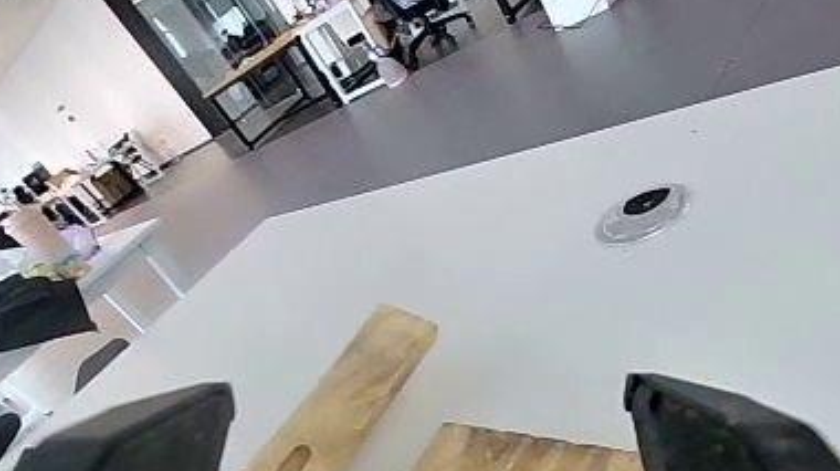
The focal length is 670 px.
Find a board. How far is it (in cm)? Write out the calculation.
Location: (306, 456)
Edges: (283, 425), (345, 468)
Size in the image = √((345 - 283)² + (468 - 425)²) = 75 px
Physical size ≈ 4.1 cm
Distance = focal length × physical size / size in the image = 670 × 4.1 / 75 = 36.6 cm
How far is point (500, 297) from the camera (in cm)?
41.7
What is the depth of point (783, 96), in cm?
39.3
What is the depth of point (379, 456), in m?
0.365
